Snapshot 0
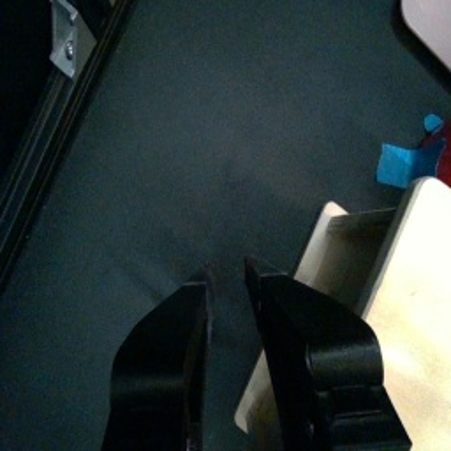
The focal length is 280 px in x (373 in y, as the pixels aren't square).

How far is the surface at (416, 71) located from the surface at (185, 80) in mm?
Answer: Going straight from the surface at (416, 71) to the surface at (185, 80) covers 251 mm.
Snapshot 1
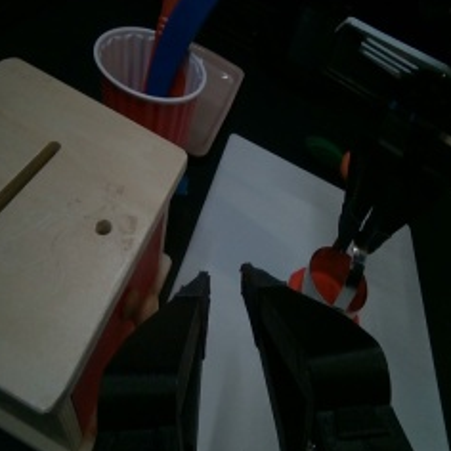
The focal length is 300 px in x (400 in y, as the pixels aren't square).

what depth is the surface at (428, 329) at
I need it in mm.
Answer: The camera is separated from the surface at (428, 329) by 327 mm.
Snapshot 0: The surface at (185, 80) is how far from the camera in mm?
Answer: Measured from the camera, the surface at (185, 80) is 285 mm away.
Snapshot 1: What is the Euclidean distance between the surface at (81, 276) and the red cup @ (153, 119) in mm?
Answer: A straight line from the surface at (81, 276) to the red cup @ (153, 119) would be 130 mm long.
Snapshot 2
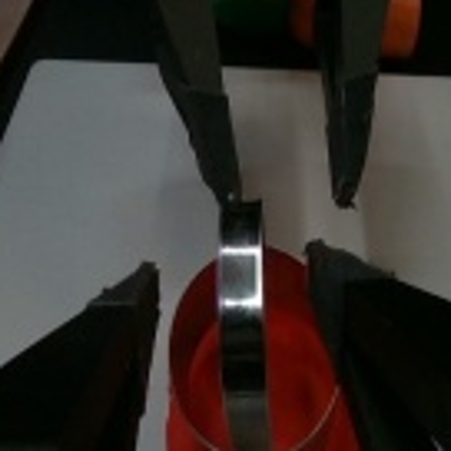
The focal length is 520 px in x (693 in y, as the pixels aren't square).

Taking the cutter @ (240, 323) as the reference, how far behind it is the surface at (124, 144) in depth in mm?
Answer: The depth of the surface at (124, 144) exceeds that of the cutter @ (240, 323) by 145 mm.
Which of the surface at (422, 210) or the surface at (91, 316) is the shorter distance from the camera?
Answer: Measured from the camera, the closer of the surface at (422, 210) and the surface at (91, 316) is the surface at (91, 316).
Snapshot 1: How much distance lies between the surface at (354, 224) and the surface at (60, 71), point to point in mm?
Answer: From the surface at (354, 224) to the surface at (60, 71) it is 394 mm.
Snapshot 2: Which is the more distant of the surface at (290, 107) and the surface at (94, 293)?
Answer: Comparing how far the surface at (290, 107) and the surface at (94, 293) are from the camera, the farther is the surface at (290, 107).
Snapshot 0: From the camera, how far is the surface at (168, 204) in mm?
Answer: The surface at (168, 204) lies at roughly 287 mm from the camera.
